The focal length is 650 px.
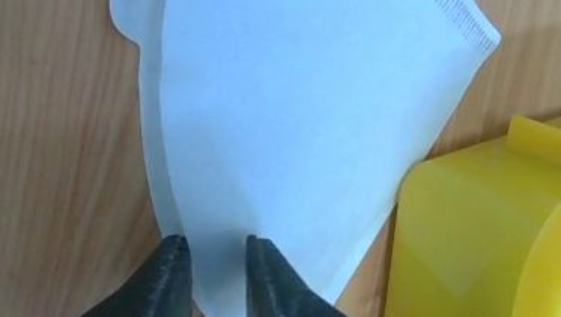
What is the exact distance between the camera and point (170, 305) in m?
0.10

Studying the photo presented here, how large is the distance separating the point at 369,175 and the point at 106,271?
76 mm

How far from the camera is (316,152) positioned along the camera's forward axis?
16.2 cm

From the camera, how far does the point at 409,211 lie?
0.620ft

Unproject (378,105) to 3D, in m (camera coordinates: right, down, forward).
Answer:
(0.025, -0.014, 0.171)

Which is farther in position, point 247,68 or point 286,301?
point 247,68

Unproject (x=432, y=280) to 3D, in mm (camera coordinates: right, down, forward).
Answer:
(42, 34, 184)

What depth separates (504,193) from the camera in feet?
0.56

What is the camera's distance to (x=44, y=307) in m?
0.13

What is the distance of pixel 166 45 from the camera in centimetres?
12.7

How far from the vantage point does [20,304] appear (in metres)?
0.13

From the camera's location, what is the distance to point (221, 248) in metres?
0.15

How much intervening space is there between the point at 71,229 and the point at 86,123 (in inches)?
0.90

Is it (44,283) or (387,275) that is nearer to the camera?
(44,283)

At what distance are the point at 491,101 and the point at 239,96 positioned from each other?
9.9 cm

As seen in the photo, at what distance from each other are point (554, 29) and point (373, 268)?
0.315 feet

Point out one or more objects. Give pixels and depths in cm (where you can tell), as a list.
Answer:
- yellow tray (554,194)
- white coffee filter (298,44): 14.7 cm

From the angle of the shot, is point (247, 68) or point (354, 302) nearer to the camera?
point (247, 68)
